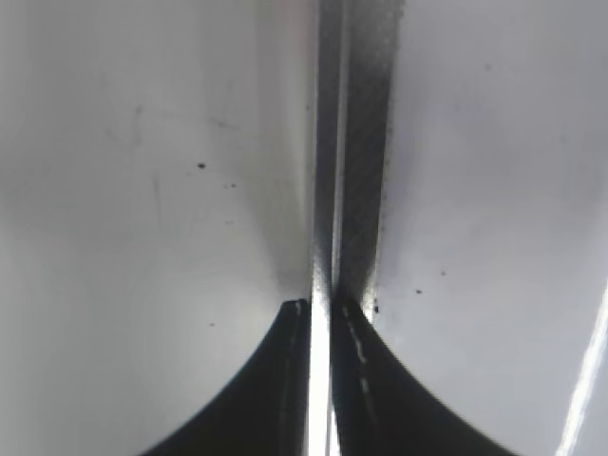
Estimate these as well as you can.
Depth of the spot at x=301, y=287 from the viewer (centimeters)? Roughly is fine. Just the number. 13
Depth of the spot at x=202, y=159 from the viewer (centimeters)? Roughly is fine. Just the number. 12
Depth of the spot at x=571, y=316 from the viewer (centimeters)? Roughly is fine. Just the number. 13
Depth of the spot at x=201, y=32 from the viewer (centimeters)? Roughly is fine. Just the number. 11
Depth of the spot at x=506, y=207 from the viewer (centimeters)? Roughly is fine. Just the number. 12
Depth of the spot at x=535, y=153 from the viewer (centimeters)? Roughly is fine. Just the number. 11
